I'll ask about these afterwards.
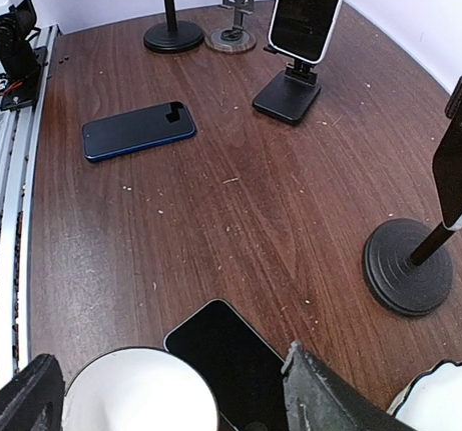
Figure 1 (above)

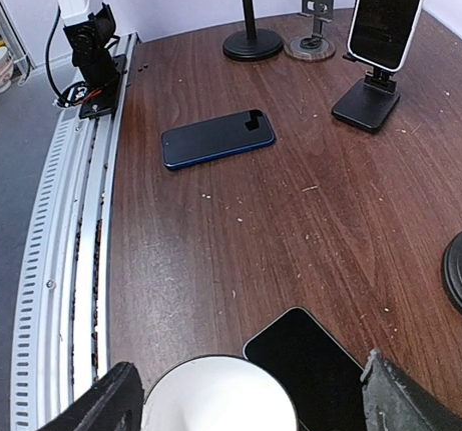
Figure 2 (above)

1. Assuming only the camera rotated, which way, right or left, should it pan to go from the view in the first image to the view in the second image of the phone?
left
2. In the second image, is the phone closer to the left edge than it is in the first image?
no
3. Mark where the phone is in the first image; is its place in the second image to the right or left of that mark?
right
